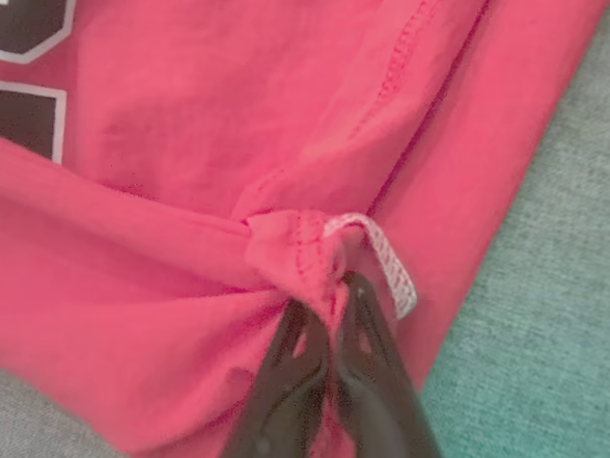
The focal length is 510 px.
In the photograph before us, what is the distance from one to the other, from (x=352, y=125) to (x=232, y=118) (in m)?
0.03

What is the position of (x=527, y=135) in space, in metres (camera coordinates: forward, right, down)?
(0.122, 0.054, -0.023)

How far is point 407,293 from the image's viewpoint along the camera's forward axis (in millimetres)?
112

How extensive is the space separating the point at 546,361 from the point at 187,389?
0.08m

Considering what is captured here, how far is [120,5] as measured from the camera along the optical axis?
0.15m

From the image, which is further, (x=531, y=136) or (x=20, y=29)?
(x=20, y=29)

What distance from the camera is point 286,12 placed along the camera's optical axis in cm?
14.4

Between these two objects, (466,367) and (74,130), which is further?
(74,130)

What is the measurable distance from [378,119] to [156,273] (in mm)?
70

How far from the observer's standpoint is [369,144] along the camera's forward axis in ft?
0.40

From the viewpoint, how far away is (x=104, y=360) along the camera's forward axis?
0.13 m

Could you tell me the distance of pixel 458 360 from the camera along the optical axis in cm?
12.0

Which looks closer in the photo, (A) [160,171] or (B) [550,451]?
(B) [550,451]

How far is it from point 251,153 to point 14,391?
0.329ft

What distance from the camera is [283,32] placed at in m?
0.14

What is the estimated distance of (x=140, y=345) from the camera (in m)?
0.12

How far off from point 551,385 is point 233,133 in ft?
0.33

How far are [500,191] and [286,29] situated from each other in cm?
7.3

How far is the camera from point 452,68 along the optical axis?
0.431 feet

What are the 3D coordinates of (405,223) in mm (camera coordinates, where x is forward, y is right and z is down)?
(126, 25, -1)

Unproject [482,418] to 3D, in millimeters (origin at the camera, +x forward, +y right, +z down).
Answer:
(117, 42, 45)
